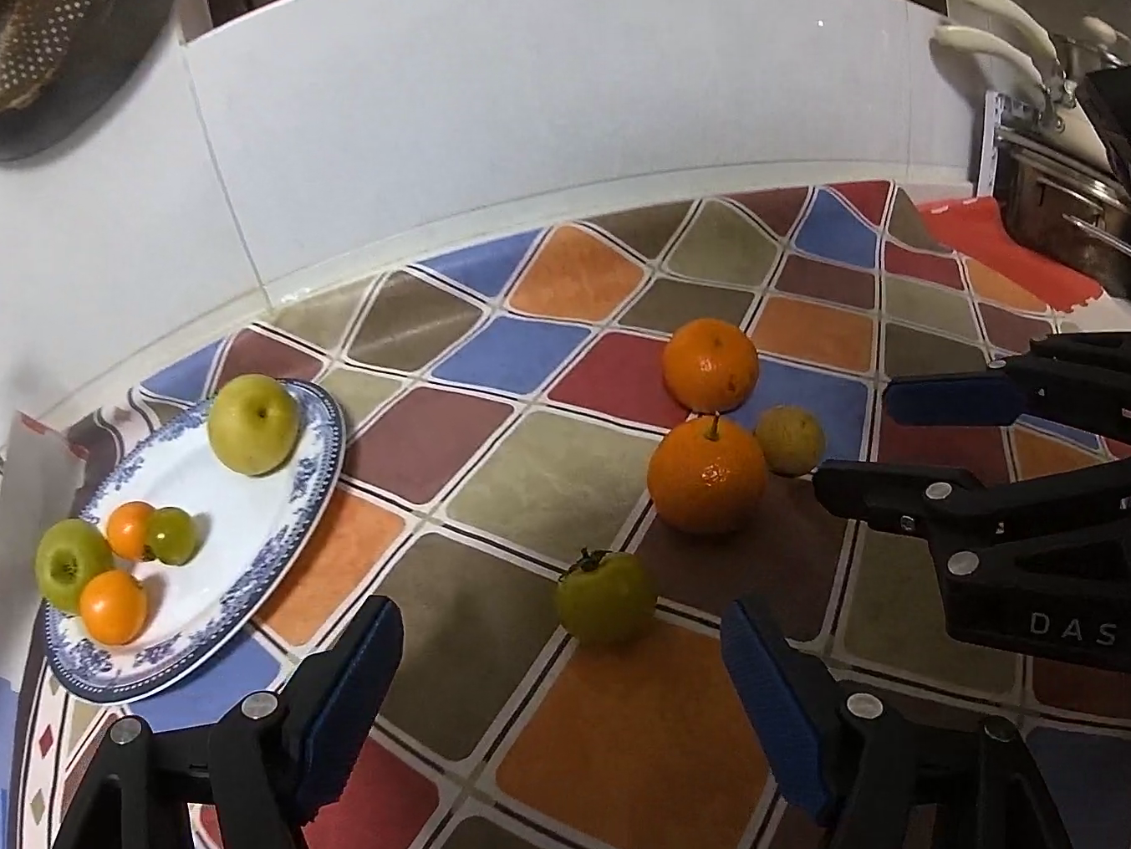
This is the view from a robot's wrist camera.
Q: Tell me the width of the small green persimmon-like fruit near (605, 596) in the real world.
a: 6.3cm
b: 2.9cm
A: b
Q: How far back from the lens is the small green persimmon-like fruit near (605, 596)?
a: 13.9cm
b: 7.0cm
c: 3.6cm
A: a
